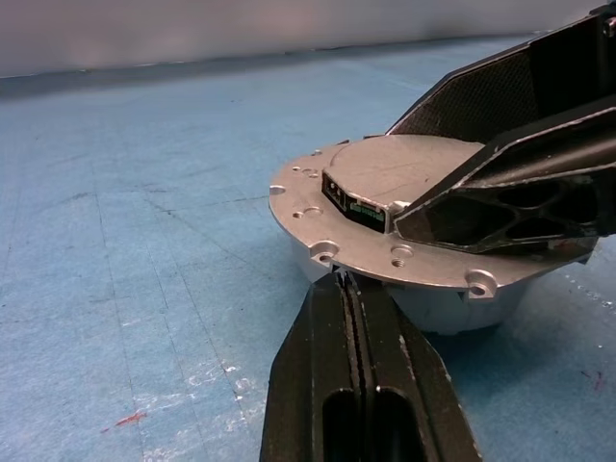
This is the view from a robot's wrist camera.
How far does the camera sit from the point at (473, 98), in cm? It's about 12.1 centimeters away.
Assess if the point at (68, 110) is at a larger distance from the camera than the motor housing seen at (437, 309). yes
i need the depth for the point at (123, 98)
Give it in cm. Estimated at 35.5 centimeters.
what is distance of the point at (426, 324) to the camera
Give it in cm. Roughly 10.3 centimeters from the viewpoint.
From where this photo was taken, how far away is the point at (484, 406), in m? 0.101 meters.
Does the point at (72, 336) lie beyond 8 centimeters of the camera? yes
